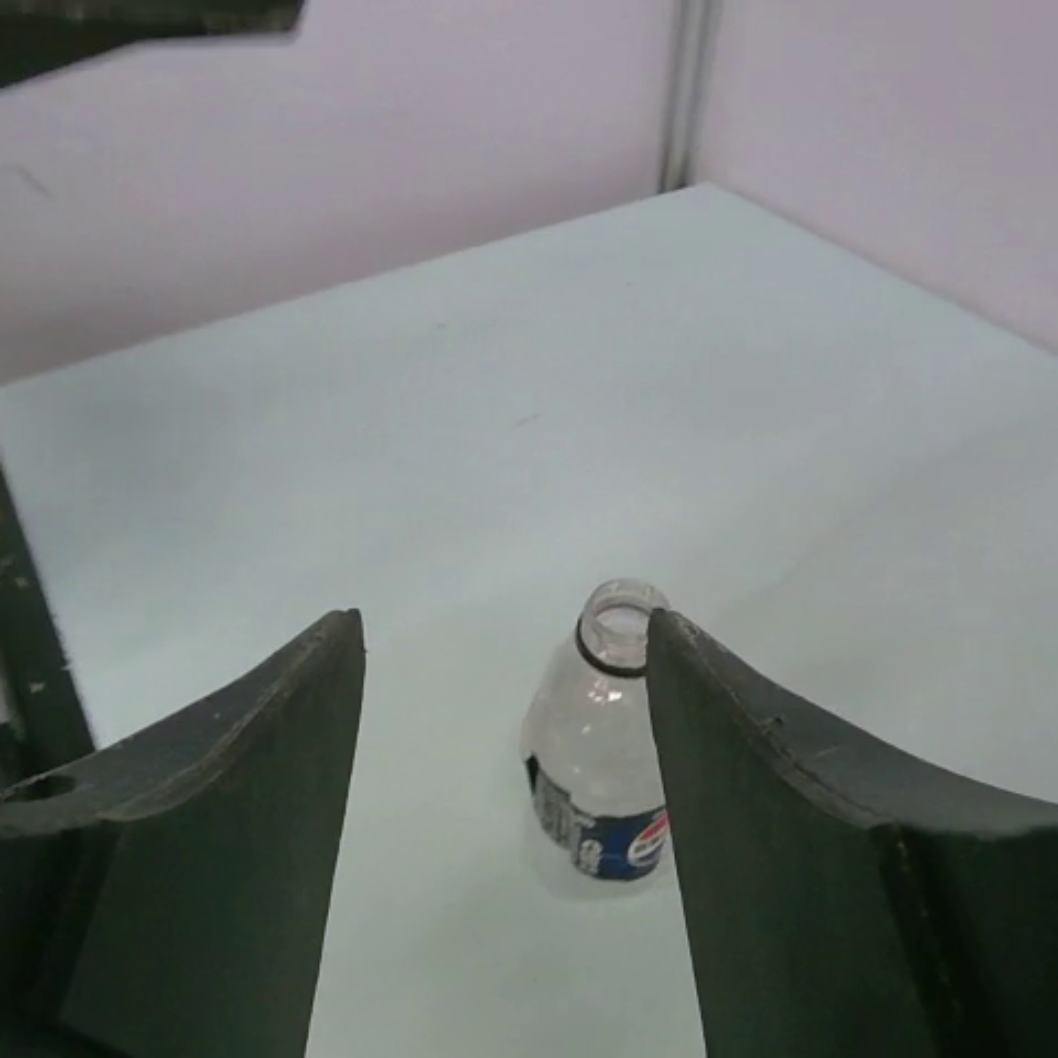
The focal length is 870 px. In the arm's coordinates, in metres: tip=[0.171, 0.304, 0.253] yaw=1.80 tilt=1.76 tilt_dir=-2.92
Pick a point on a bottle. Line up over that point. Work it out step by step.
Bottle: pixel (589, 743)
Spot straight below the gripper: below the image
Error right in the image ≈ 0.026 m
Error up in the image ≈ 0.067 m
Image right, in the arm's axes = (cos(yaw), sin(yaw)) = (cos(1.80), sin(1.80)) = (-0.227, 0.974)
Image up, in the arm's axes = (-sin(yaw), cos(yaw)) = (-0.974, -0.227)
Move = error right × image right + error up × image up = 0.026 × (-0.227, 0.974) + 0.067 × (-0.974, -0.227) = (-0.071, 0.010) m
Goal = tip + move = (0.171, 0.304) + (-0.071, 0.010) = (0.100, 0.314) m
Distance to move = √((-0.071)² + 0.010²) = 0.072 m
Lined up before moving (within 0.02 m)? 0.072 ≥ 0.02, so no
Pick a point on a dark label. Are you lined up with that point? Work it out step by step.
Dark label: pixel (613, 847)
Spot straight below the gripper: below the image
Error right in the image ≈ 0.036 m
Error up in the image ≈ 0.056 m
Image right, in the arm's axes = (cos(yaw), sin(yaw)) = (cos(1.80), sin(1.80)) = (-0.227, 0.974)
Image up, in the arm's axes = (-sin(yaw), cos(yaw)) = (-0.974, -0.227)
Move = error right × image right + error up × image up = 0.036 × (-0.227, 0.974) + 0.056 × (-0.974, -0.227) = (-0.063, 0.022) m
Goal = tip + move = (0.171, 0.304) + (-0.063, 0.022) = (0.108, 0.326) m
Distance to move = √((-0.063)² + 0.022²) = 0.067 m
Lined up (within 0.02 m)? 0.067 ≥ 0.02, so no
